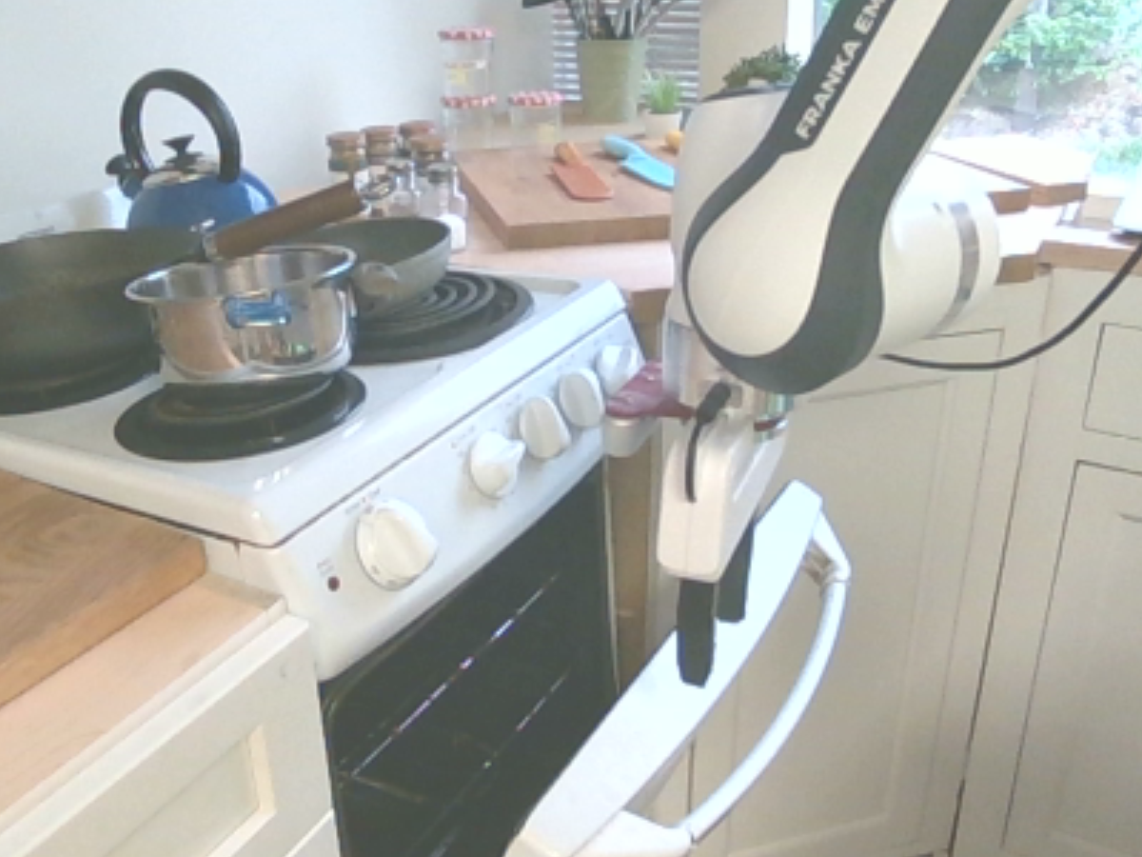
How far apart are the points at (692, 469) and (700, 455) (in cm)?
1.1
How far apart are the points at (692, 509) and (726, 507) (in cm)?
2.6
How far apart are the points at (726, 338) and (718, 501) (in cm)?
12.0
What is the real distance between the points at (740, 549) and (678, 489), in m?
0.168
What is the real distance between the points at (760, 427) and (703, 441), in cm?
6.6
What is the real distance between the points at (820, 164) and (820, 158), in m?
0.002
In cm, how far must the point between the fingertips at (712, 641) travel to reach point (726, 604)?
4.1
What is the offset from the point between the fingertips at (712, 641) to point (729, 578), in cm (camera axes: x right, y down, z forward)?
1.7, -3.7, 2.6
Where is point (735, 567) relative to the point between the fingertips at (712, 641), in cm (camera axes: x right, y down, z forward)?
2.0, -4.5, 2.2
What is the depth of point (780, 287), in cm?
48.7
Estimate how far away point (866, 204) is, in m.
0.467
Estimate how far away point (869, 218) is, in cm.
46.9
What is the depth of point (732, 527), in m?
0.640
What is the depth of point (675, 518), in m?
0.608
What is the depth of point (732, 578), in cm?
75.8
